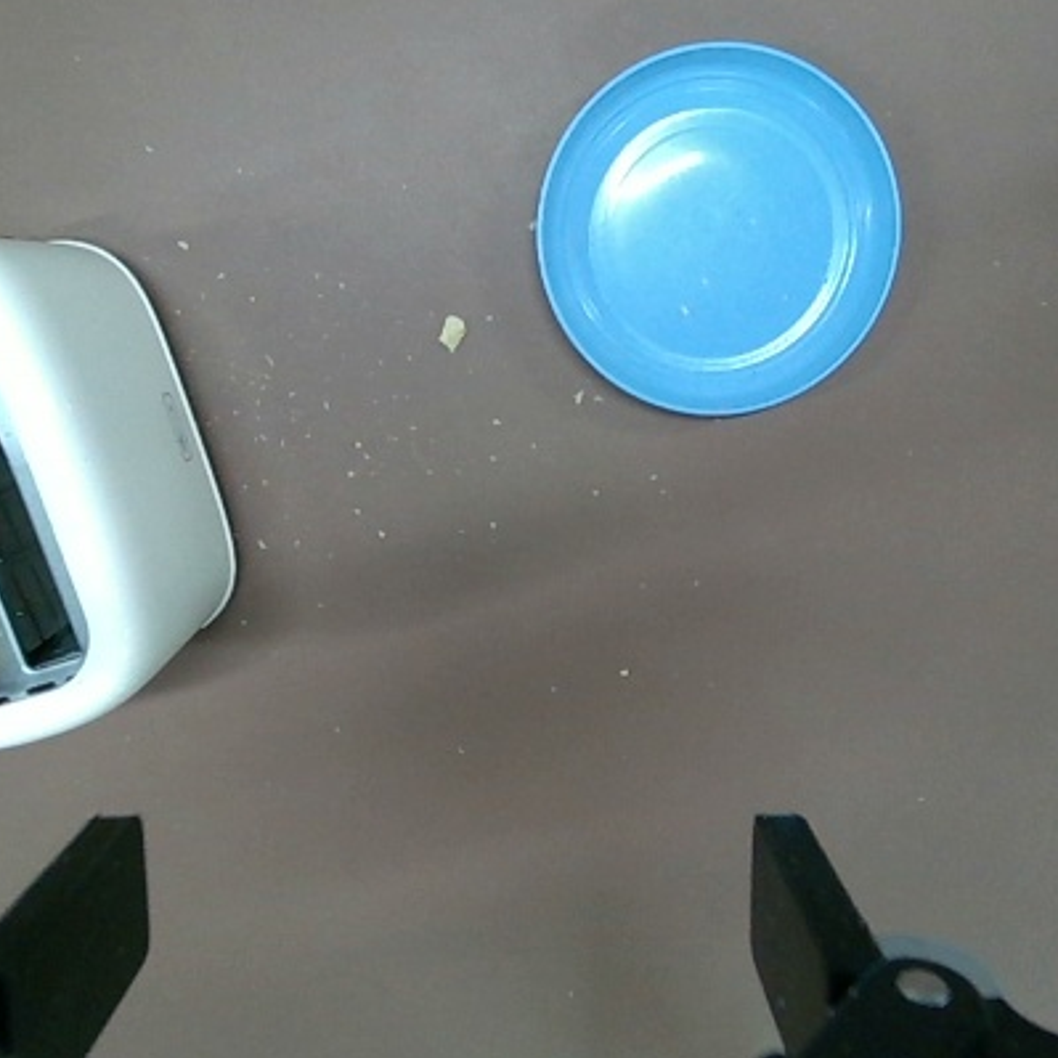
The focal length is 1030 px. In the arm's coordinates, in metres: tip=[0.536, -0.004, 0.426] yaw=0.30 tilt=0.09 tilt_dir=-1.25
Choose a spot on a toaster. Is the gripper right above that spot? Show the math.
Toaster: pixel (17, 369)
Going straight down, the gripper lands at: (498, 423)
Gap right in the picture ≈ -0.195 m
Gap up in the picture ≈ 0.052 m
Picture right, in the arm's axes = (cos(yaw), sin(yaw)) = (cos(0.30), sin(0.30)) = (0.955, 0.296)
Picture up, in the arm's axes = (-sin(yaw), cos(yaw)) = (-0.296, 0.955)
Move = gap right × picture right + gap up × picture up = -0.195 × (0.955, 0.296) + 0.052 × (-0.296, 0.955) = (-0.202, -0.008) m
Goal = tip + move = (0.536, -0.004) + (-0.202, -0.008) = (0.334, -0.012) m
Distance to move = √((-0.202)² + (-0.008)²) = 0.202 m
Lined up (within 0.02 m)? 0.202 ≥ 0.02, so no
